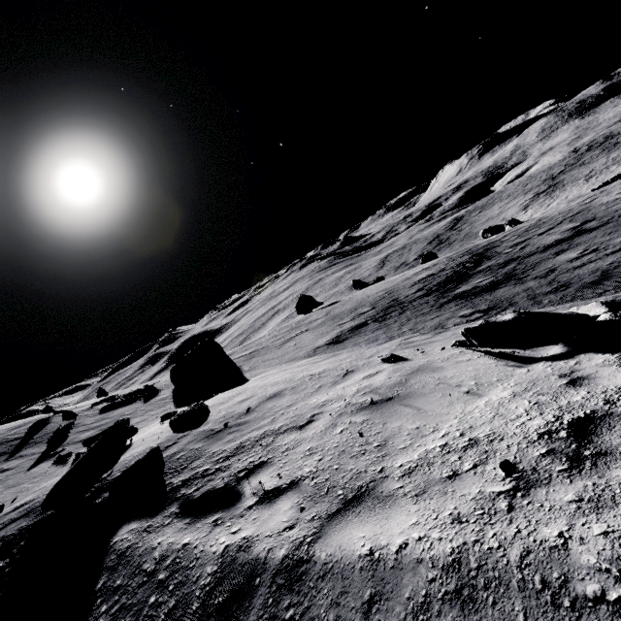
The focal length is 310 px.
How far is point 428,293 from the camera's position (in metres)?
17.3

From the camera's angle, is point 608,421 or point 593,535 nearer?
point 593,535

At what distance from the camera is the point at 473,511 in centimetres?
227

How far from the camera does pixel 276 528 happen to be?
3180 millimetres

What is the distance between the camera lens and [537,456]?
264 cm

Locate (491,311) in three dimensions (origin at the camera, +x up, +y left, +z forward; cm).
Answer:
(-5, -661, 1134)

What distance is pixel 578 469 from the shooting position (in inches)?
89.6

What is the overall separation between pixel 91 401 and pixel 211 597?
84.9 ft

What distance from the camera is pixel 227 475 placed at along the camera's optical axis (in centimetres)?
493

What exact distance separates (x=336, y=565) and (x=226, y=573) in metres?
1.23

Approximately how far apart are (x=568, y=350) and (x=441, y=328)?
607cm

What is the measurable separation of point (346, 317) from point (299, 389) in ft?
38.6

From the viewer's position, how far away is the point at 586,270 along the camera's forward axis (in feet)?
37.5

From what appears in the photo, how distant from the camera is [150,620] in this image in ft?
9.63

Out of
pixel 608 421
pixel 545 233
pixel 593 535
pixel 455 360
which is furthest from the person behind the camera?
pixel 545 233

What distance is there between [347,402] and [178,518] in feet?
11.1

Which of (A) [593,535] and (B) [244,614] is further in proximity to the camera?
(B) [244,614]

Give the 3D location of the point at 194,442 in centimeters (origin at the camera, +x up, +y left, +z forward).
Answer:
(-316, 277, 741)

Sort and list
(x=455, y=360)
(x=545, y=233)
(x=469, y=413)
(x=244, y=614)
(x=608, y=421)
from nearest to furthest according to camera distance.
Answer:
1. (x=244, y=614)
2. (x=608, y=421)
3. (x=469, y=413)
4. (x=455, y=360)
5. (x=545, y=233)

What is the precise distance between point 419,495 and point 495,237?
84.7 feet

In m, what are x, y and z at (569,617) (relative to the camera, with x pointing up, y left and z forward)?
(-1.51, -1.27, 1.53)

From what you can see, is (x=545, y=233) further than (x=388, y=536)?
Yes

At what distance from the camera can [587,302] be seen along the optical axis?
9.25m
